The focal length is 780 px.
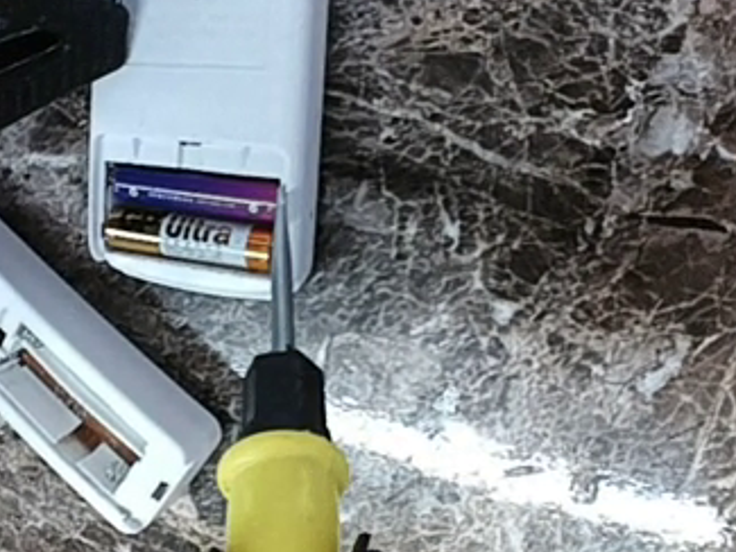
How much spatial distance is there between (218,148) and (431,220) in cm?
4.8

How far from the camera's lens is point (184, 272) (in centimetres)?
17.1

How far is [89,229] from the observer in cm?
17.5

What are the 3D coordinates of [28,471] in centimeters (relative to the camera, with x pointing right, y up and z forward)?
(-10.1, -6.1, 21.4)

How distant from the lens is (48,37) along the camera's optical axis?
0.15 m

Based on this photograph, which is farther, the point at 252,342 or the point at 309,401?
the point at 252,342

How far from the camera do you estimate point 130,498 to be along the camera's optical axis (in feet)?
0.59

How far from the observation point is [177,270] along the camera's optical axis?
171 millimetres

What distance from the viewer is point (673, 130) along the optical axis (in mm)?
150

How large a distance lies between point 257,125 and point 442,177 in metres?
0.04

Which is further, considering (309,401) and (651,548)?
(651,548)

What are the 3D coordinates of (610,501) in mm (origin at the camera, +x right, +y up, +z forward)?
(56, -52, 168)

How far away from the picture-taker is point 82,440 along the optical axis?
0.621 feet

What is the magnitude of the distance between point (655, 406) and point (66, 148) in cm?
15.7

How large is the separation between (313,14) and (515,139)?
49 millimetres

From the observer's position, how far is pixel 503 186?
0.532ft

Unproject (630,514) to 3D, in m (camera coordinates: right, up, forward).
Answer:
(0.061, -0.055, 0.167)

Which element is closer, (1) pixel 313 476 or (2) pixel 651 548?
(1) pixel 313 476

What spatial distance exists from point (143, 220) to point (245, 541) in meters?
0.10

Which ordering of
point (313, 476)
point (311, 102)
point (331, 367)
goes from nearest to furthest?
point (313, 476)
point (311, 102)
point (331, 367)

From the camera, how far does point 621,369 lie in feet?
0.53

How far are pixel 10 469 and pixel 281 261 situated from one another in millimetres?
132

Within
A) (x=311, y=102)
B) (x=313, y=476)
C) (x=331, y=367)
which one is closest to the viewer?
(x=313, y=476)
